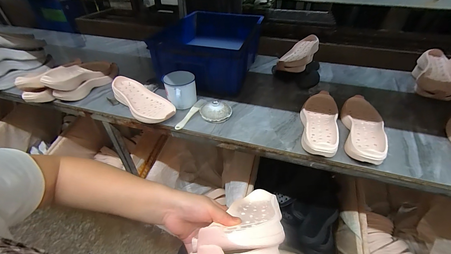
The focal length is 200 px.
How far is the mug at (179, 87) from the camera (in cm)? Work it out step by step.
Edge pixels: (179, 70), (179, 110)
Physical size parallel to the image plane: about 13.1 cm
Size in pixels = 110 - 70 = 40 px
Depth = focal length * physical size / size in pixels = 200 * 13.1 / 40 = 65.5 cm
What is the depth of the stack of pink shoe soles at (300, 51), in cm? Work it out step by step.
Edge pixels: (278, 70), (316, 35)
Physical size parallel to the image plane: about 22.4 cm
Size in pixels = sqrt((316 - 278)^2 + (70 - 35)^2) = 52 px
Depth = focal length * physical size / size in pixels = 200 * 22.4 / 52 = 86.2 cm
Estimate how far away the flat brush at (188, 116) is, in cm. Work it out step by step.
Edge pixels: (204, 99), (175, 129)
Physical size parallel to the image plane: about 13.4 cm
Size in pixels = sqrt((204 - 175)^2 + (129 - 99)^2) = 42 px
Depth = focal length * physical size / size in pixels = 200 * 13.4 / 42 = 63.8 cm
